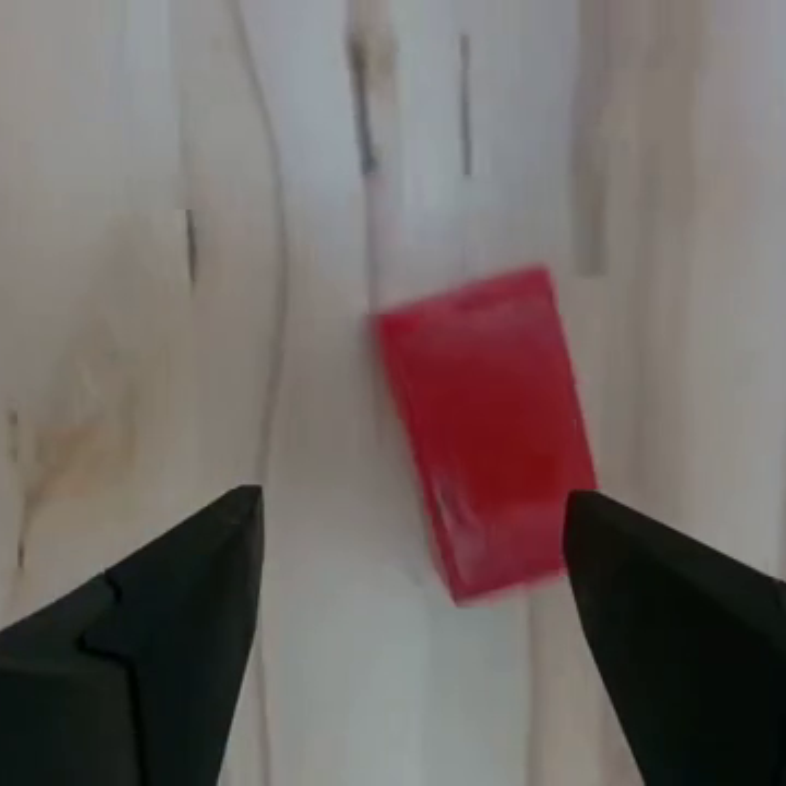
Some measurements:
[request] From the wrist camera view, is the red block near (472, 348) on the gripper's left side?
[reply] No.
[request] tcp to the red block near (472, 348) along the approach axis, how far
[reply] 0.035 m.
